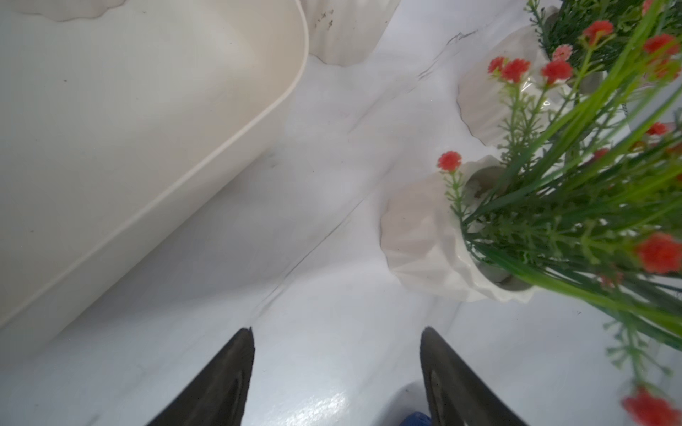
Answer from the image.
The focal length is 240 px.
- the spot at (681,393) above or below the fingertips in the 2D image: below
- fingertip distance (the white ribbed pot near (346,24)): 19.9 cm
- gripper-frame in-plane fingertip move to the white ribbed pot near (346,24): 0.7 cm right, 12.2 cm up
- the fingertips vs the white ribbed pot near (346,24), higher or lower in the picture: lower
